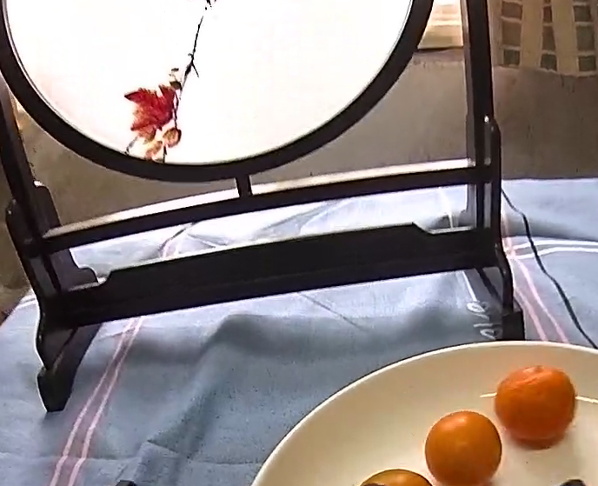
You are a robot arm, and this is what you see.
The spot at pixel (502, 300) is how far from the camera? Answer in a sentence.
It's 0.343 meters away.
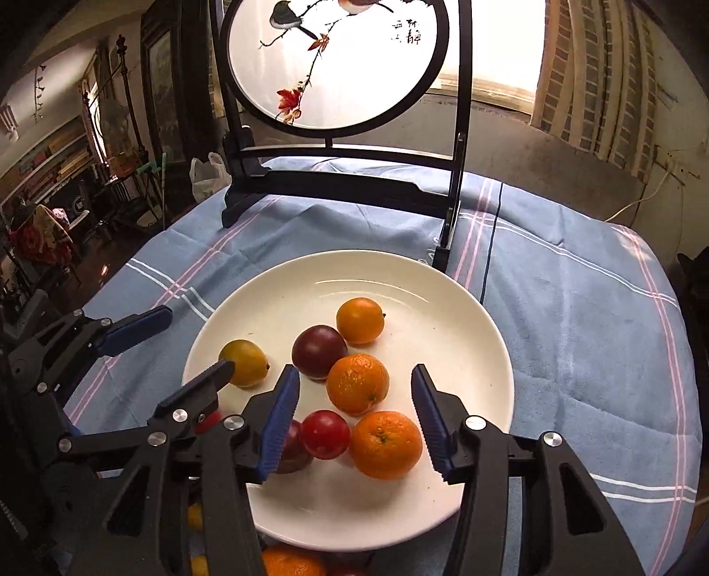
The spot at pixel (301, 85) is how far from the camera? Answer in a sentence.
It's 0.261 meters away.
